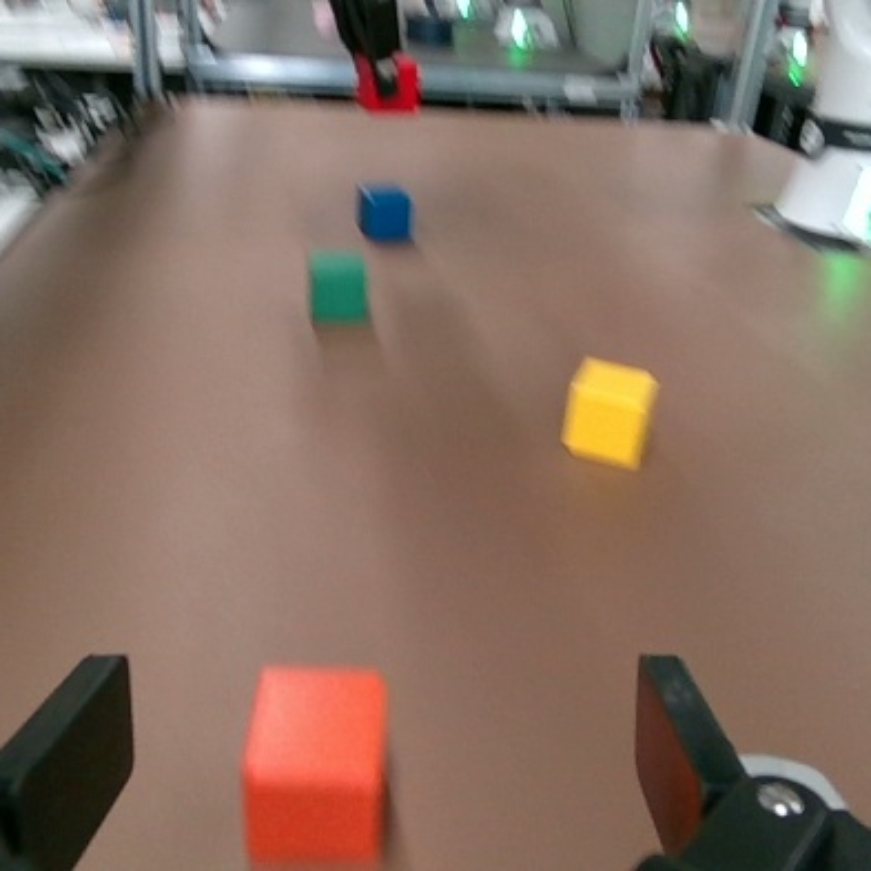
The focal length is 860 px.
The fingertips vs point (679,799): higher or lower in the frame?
higher
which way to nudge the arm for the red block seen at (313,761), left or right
left
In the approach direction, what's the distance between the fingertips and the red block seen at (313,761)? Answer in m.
0.14
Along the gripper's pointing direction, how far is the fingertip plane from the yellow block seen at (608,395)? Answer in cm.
42
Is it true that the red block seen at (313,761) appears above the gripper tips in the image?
no
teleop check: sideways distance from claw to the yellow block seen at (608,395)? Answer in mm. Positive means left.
-123
